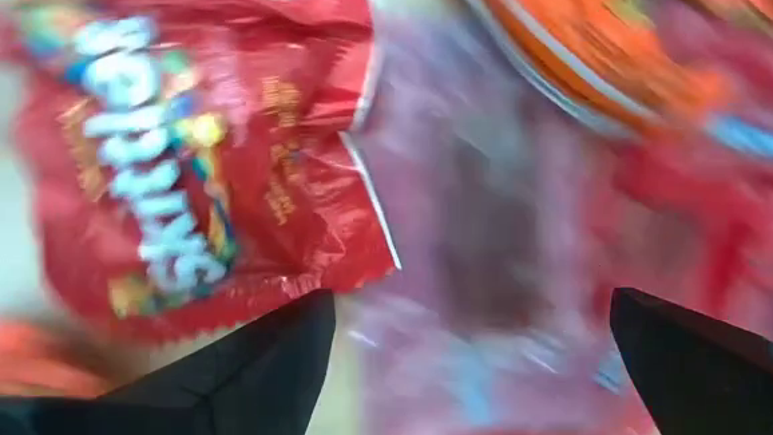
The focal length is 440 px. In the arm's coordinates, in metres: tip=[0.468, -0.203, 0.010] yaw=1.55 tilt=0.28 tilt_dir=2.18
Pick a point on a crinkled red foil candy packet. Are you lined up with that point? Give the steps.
Crinkled red foil candy packet: pixel (206, 214)
Spot straight below the gripper: (463, 299)
Gap right in the image ~ -0.062 m
Gap up in the image ~ 0.025 m
Image right, in the arm's axes = (cos(yaw), sin(yaw)) = (cos(1.55), sin(1.55)) = (0.021, 1.000)
Image up, in the arm's axes = (-sin(yaw), cos(yaw)) = (-1.000, 0.021)
Move = gap right * image right + gap up * image up = -0.062 * (0.021, 1.000) + 0.025 * (-1.000, 0.021) = (-0.026, -0.061) m
Goal = tip + move = (0.468, -0.203) + (-0.026, -0.061) = (0.442, -0.264) m
Distance to move = sqrt((-0.026)**2 + (-0.061)**2) = 0.066 m
Lined up (within 0.02 m)? 0.066 >= 0.02, so no
